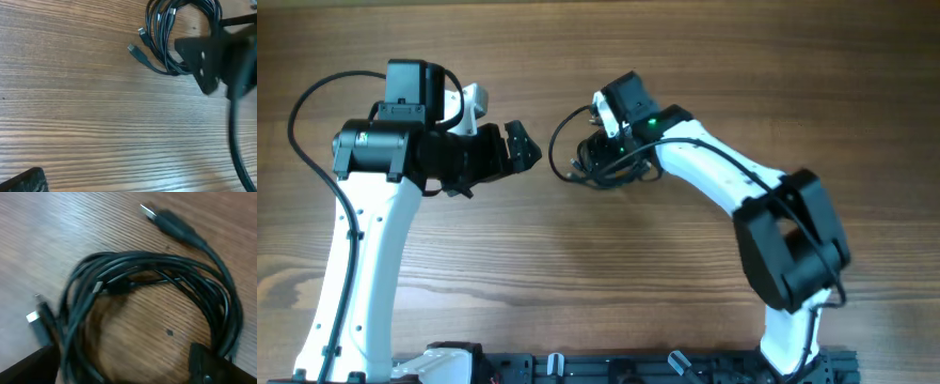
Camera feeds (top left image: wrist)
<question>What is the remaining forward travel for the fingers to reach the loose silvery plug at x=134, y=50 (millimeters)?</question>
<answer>243</answer>
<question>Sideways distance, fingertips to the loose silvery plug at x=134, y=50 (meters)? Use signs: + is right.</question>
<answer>-0.036</answer>
